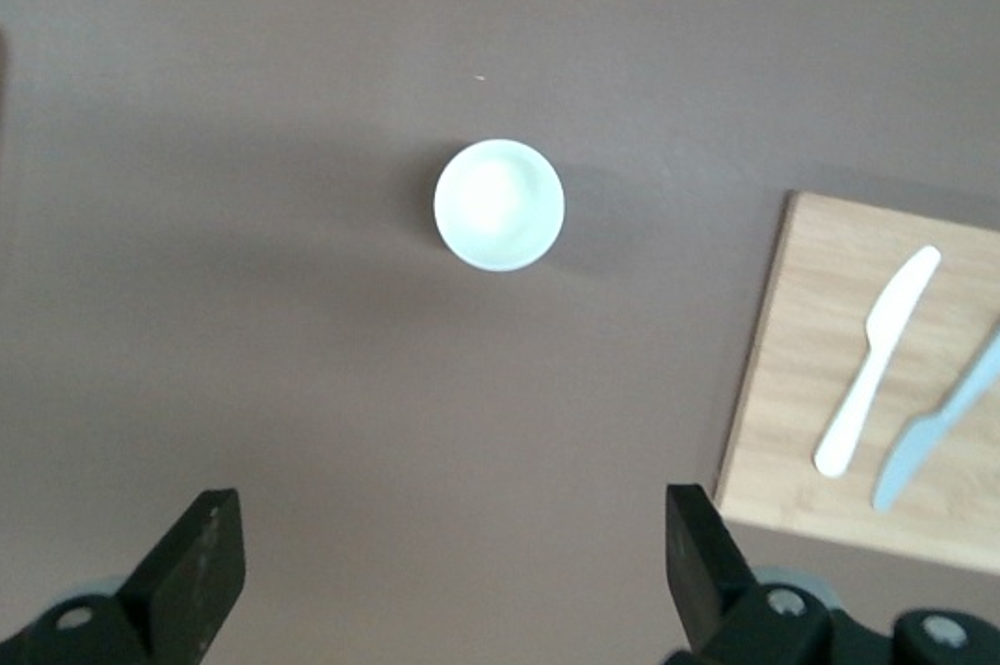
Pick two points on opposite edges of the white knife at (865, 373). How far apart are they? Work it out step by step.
Real size ≈ 17.2 cm
Opposite edges: (821, 473), (922, 247)
Apparent size = √((922 − 821)² + (473 − 247)²) = 248 px
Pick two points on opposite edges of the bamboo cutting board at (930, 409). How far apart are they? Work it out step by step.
Real size ≈ 23.8 cm
Opposite edges: (901, 552), (968, 227)
Apparent size = √((968 − 901)² + (552 − 227)²) = 332 px
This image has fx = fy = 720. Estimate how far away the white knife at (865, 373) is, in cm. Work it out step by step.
Depth = focal length × real size ÷ apparent size = 720 × 17.2 ÷ 248 = 49.9 cm
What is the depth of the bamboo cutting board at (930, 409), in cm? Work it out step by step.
Depth = focal length × real size ÷ apparent size = 720 × 23.8 ÷ 332 = 51.6 cm
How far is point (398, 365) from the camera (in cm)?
51.5
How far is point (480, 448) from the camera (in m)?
0.521
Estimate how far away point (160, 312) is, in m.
0.512
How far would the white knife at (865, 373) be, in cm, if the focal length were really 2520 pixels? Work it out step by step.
Depth = focal length × real size ÷ apparent size = 2520 × 17.2 ÷ 248 = 174.8 cm
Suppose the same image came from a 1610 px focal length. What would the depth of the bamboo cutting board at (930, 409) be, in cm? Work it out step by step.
Depth = focal length × real size ÷ apparent size = 1610 × 23.8 ÷ 332 = 115.4 cm
